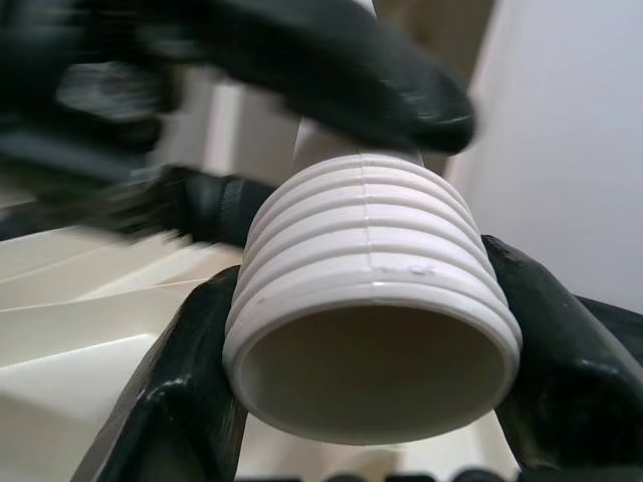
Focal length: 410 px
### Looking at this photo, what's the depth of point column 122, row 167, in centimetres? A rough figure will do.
I'd estimate 8 centimetres.

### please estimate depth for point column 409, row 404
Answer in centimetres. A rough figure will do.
Point column 409, row 404 sits about 7 centimetres away.

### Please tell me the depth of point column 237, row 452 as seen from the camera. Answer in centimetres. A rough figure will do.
Its depth is about 7 centimetres.

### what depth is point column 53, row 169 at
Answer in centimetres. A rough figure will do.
It's 8 centimetres away.

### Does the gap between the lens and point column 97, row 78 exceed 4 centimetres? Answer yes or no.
yes

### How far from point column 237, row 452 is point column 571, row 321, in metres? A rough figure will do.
Around 0.06 metres.

